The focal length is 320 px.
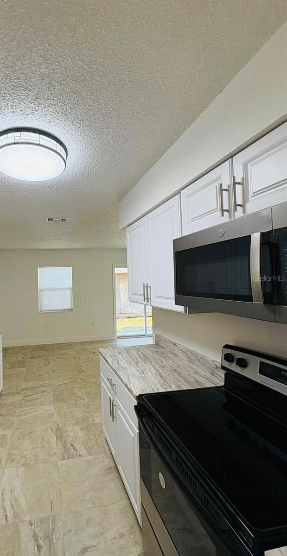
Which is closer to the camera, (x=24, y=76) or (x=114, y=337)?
(x=24, y=76)

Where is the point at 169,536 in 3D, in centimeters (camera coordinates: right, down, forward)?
(11, 105, 129)

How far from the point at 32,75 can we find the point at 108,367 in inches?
83.5

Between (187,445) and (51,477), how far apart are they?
6.15 ft

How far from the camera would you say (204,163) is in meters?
1.64

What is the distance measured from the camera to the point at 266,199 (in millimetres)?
1223

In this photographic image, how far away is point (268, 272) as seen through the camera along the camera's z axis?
1.04 m

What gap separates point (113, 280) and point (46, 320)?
79.0 inches

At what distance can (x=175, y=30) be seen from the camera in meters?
1.09

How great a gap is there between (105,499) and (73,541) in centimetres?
40

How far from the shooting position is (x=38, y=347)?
7605mm

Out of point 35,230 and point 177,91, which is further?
point 35,230

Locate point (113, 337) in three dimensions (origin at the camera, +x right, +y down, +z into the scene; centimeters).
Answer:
(-80, 160, 851)

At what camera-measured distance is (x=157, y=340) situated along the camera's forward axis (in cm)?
317

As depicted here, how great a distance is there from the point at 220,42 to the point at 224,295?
37.3 inches

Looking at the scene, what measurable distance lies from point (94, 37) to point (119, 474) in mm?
2773

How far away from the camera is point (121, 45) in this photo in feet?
3.76

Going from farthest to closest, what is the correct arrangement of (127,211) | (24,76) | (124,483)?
(127,211) > (124,483) > (24,76)

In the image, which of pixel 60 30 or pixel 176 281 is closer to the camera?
pixel 60 30

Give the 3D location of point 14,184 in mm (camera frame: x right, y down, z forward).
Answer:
(-1081, -788, 2664)

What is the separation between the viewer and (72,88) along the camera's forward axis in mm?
1406

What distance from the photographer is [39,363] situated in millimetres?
6145

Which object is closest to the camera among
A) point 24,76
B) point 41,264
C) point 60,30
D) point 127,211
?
point 60,30
